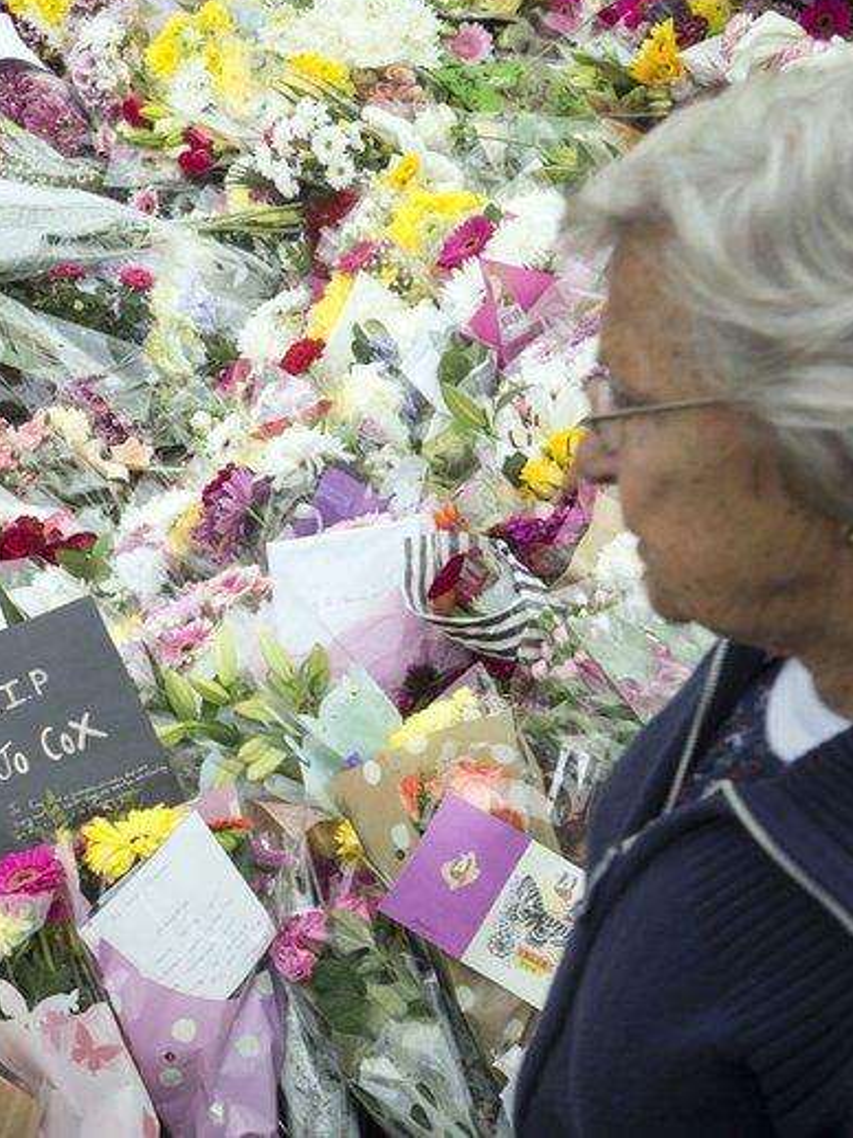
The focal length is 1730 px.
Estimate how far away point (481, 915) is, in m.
1.81
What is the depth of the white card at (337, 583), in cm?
220.3
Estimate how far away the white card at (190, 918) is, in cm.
185.6
